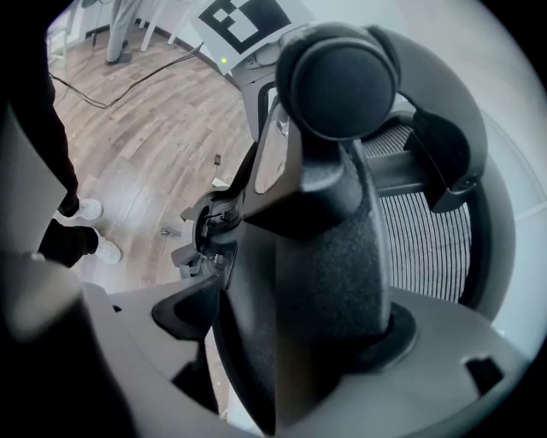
Estimate depth: the spot at column 255, row 122.
The depth is 15.6 centimeters.
distance camera the spot at column 178, row 222
Depth: 74.0 centimeters.
Is the spot at column 237, row 100 nearer the camera than the spot at column 187, row 138 is? True or false?
False
